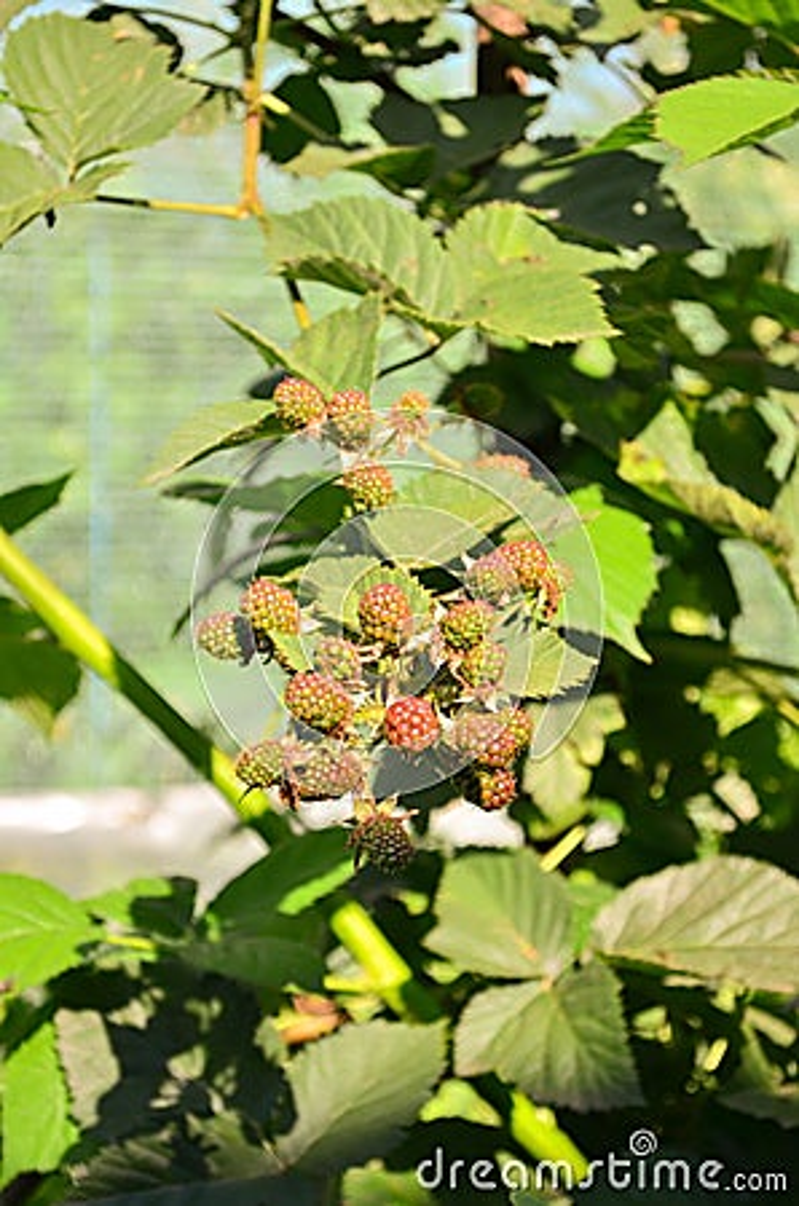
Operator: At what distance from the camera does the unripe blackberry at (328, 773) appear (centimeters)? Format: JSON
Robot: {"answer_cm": 72.0}
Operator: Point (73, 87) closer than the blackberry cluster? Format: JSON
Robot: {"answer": false}
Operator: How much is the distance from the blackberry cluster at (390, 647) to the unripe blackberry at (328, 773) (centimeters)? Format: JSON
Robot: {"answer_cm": 3.6}
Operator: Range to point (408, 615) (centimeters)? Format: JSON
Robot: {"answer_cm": 72.3}
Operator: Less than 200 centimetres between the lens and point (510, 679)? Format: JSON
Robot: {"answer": true}
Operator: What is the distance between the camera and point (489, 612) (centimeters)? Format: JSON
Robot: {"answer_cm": 73.0}
